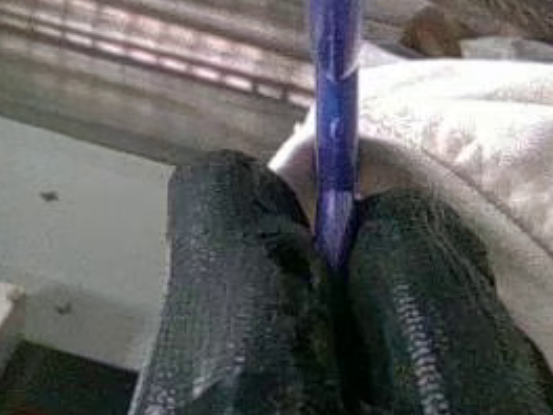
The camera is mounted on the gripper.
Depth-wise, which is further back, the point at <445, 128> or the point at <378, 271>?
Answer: The point at <445, 128>
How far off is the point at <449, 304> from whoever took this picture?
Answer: ~3 inches
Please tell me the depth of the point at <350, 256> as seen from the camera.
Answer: ~3 inches
